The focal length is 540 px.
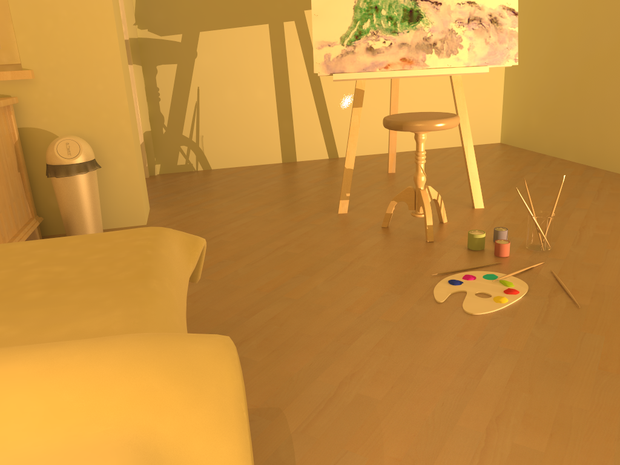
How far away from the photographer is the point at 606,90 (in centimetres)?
354

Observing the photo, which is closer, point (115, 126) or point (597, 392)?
point (597, 392)

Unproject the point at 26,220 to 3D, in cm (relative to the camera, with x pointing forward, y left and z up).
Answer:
(264, 140, 6)

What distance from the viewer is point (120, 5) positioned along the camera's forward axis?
375cm

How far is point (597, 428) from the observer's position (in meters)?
1.23

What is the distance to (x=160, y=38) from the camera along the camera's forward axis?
13.0 ft

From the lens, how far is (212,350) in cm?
77

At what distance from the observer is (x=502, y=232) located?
7.80 ft

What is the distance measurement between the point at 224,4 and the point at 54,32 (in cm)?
170

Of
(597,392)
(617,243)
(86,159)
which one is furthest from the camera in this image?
(86,159)

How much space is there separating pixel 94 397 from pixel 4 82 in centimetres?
245

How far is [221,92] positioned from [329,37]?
1592mm

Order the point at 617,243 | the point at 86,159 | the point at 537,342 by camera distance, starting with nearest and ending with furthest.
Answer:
the point at 537,342, the point at 617,243, the point at 86,159

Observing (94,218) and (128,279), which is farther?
(94,218)

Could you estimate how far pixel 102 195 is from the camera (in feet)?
9.36

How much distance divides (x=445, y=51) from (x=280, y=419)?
7.09 ft

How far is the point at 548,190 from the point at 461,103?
0.84 m

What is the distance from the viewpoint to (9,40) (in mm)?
2656

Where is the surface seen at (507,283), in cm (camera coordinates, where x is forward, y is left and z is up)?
(197, -73, -19)

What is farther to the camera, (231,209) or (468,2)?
(231,209)

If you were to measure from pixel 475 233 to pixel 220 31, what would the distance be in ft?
8.77

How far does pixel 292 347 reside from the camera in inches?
64.6

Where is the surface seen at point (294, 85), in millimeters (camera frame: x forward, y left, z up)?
(4282, 123, 1171)
